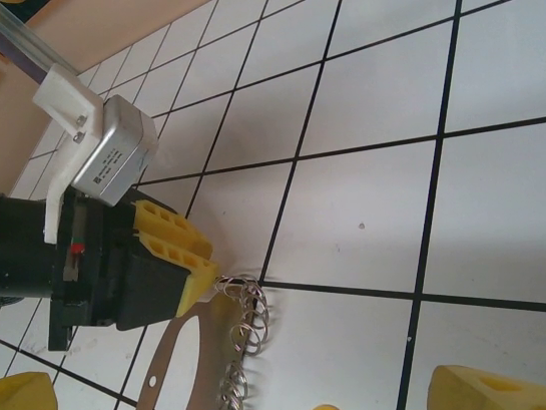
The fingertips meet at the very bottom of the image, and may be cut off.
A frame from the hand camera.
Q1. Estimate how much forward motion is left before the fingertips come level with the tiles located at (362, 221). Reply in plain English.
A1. Along where the gripper points, the separation between its tips and the tiles located at (362, 221) is 15.3 centimetres.

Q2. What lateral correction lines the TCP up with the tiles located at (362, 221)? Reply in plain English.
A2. Measured left/right from the fingertips, the tiles located at (362, 221) sits 7.7 centimetres to the right.

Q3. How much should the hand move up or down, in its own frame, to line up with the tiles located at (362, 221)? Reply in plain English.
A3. The up/down offset of the tiles located at (362, 221) from the tool axis, in the tool frame, is 2.2 centimetres down.

